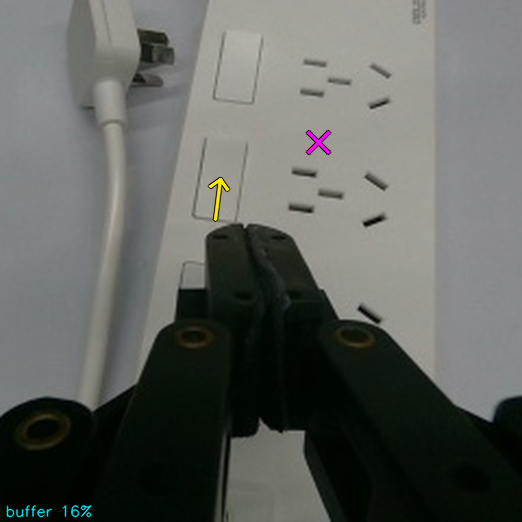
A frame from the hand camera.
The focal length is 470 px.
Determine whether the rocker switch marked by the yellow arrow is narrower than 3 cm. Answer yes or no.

Yes

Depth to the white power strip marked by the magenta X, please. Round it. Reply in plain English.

Seen from the camera, the white power strip marked by the magenta X lies at a depth of 16 cm.

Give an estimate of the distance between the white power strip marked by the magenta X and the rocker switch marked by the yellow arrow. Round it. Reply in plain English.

Straight-line distance, the white power strip marked by the magenta X to the rocker switch marked by the yellow arrow: 4 cm.

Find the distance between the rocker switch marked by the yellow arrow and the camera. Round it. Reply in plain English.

The distance from the camera to the rocker switch marked by the yellow arrow comes out to 15 cm.

